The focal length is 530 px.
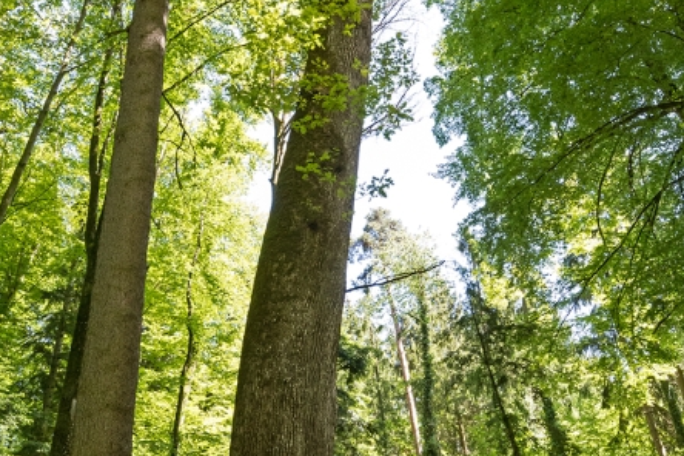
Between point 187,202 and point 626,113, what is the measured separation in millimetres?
10425

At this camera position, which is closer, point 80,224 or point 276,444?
point 276,444

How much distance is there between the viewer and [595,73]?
19.3ft

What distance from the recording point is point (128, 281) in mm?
3097

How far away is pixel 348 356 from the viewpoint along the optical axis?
13886mm

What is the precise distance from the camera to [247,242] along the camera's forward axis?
1791cm

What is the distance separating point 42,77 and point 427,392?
13637mm

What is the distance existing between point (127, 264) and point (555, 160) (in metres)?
5.61

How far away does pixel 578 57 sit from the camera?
5.87 metres

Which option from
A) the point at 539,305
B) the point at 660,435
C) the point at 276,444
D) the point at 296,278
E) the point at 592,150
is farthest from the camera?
the point at 660,435

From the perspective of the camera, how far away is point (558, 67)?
594cm

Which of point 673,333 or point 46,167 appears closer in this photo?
point 673,333

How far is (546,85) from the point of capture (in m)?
6.39

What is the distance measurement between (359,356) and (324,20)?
449 inches

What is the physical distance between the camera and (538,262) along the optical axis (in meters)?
8.60

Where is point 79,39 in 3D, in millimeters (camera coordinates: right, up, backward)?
(-4086, 2937, -8654)

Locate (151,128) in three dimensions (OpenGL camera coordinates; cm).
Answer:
(-122, 63, -351)

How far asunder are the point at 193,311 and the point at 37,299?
17.9 feet

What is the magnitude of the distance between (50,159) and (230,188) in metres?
5.58

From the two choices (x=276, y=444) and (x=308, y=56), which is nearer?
(x=276, y=444)

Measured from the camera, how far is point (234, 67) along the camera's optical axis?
3.88 metres

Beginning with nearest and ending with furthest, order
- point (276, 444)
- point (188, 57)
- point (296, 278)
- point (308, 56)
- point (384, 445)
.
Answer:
point (276, 444) < point (296, 278) < point (308, 56) < point (188, 57) < point (384, 445)

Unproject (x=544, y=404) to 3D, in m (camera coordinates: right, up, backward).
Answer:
(5.75, -5.01, -14.58)
